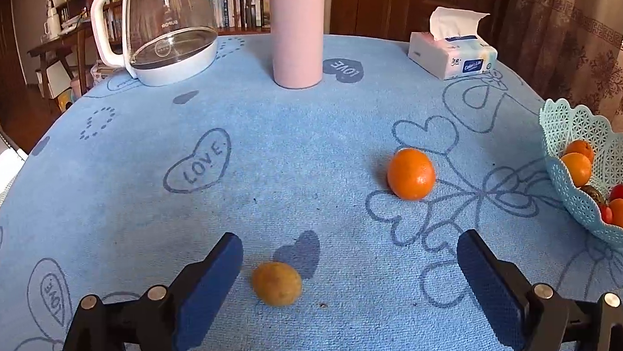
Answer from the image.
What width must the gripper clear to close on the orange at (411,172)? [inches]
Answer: Approximately 1.5 in.
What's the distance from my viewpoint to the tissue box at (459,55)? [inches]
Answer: The depth is 14.5 in.
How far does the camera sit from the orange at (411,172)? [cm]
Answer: Close to 20.1 cm.
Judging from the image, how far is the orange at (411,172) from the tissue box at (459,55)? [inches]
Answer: 10.2 in or so.
